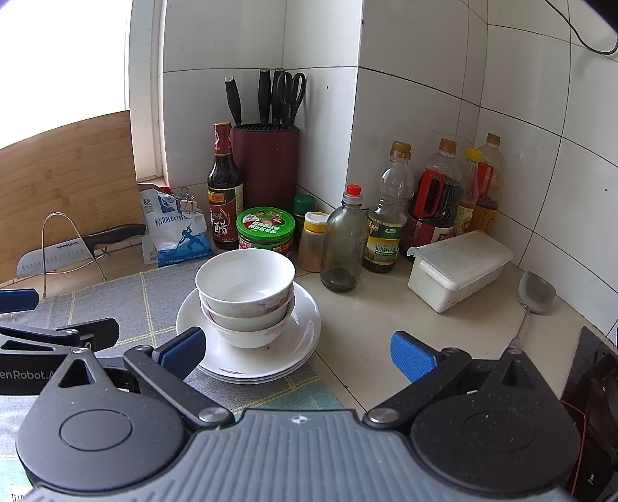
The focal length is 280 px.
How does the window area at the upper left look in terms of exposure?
It is overexposed and looks almost pure white.

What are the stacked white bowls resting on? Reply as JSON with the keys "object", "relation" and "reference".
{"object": "stacked white bowls", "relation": "on", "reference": "white plates"}

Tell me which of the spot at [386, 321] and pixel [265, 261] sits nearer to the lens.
pixel [265, 261]

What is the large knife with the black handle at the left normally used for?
It is normally used for cutting and chopping food.

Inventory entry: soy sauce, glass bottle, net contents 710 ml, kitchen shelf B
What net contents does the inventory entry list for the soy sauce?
710 ml

